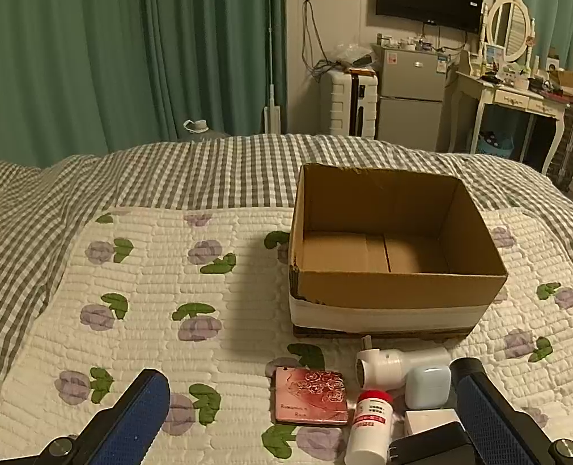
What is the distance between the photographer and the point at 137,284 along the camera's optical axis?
1.437 feet

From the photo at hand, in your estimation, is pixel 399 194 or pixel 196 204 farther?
pixel 196 204

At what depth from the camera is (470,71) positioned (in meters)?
1.872

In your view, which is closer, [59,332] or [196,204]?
[59,332]

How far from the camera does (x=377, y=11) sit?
1.870 metres

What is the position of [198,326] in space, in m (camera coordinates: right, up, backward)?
(-0.104, -0.107, -0.385)

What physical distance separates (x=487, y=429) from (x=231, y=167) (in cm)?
60.5

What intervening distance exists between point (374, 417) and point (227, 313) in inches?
8.26

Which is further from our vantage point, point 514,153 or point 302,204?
point 514,153

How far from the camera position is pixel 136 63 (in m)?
1.907

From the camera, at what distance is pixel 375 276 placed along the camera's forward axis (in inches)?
11.74

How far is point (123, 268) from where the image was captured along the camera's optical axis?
1.478ft

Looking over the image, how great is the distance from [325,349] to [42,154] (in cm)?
136.1

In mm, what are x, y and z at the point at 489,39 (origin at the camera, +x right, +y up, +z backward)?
(1350, 1394, -1842)

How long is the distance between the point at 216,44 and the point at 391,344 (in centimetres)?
230.8

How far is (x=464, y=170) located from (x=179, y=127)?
2149 millimetres

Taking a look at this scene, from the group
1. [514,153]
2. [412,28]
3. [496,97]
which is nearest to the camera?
[496,97]

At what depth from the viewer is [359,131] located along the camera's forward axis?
1977 millimetres

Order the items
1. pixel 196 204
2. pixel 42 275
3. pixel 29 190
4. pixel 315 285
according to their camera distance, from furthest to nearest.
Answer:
1. pixel 29 190
2. pixel 196 204
3. pixel 42 275
4. pixel 315 285

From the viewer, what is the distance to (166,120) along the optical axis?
2.302 meters

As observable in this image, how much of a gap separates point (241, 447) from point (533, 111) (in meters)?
2.433

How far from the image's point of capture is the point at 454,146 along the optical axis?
7.430 feet

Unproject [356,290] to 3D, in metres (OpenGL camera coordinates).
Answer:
(0.063, -0.053, -0.310)
